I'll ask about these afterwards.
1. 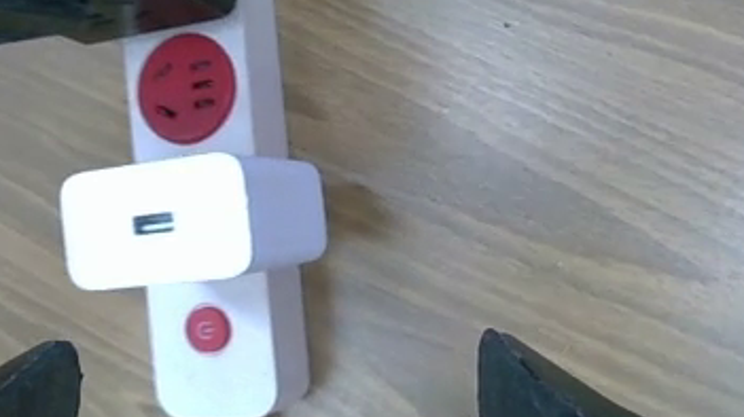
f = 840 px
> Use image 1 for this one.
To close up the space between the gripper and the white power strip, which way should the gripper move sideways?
left
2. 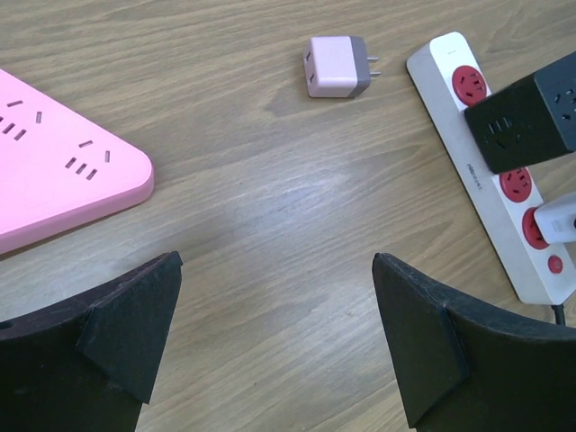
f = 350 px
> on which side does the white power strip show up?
right
